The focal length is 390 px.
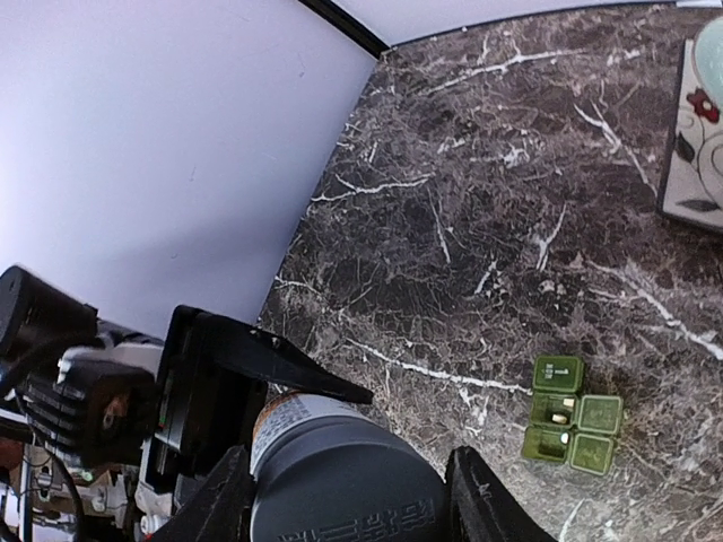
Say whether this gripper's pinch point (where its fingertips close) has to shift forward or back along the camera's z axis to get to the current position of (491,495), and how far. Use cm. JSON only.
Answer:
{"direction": "back", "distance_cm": 2.6}

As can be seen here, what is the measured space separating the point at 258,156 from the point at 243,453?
2.207ft

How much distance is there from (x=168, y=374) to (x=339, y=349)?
0.355 m

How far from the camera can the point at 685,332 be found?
0.711 feet

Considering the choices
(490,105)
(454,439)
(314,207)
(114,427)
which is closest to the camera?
(114,427)

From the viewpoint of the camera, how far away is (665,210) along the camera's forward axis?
0.778ft

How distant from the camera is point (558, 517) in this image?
240mm

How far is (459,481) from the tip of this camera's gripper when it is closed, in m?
0.029

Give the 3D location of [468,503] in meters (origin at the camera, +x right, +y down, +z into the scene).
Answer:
(0.026, 0.050, 0.072)

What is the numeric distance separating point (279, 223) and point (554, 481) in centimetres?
63.6

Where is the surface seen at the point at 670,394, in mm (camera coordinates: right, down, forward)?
(239, 92, 211)

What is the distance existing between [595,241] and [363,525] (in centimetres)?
32.2

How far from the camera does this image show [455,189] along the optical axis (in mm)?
449

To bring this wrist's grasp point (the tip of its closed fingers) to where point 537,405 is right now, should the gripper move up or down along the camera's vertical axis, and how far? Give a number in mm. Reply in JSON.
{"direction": "down", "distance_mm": 58}

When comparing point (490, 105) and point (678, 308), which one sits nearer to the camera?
point (678, 308)

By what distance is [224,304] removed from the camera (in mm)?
727

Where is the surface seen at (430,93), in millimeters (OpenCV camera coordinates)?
(123, -275, 544)

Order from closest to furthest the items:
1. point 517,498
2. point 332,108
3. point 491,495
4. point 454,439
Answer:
point 491,495
point 517,498
point 454,439
point 332,108

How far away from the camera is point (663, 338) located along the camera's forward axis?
229mm

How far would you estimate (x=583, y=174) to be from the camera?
32.5cm

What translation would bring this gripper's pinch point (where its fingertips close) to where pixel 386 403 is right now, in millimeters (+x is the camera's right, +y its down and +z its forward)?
(41, 98, 329)

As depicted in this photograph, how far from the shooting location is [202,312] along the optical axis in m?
0.180

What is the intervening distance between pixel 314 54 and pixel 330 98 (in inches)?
3.89

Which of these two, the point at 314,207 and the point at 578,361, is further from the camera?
the point at 314,207

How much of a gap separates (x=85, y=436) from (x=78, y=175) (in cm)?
60.1

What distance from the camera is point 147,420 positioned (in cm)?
13.7
